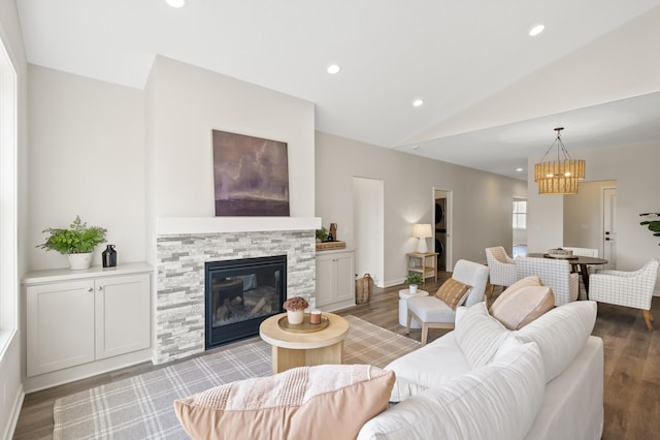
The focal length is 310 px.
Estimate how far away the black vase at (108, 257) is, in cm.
305.9
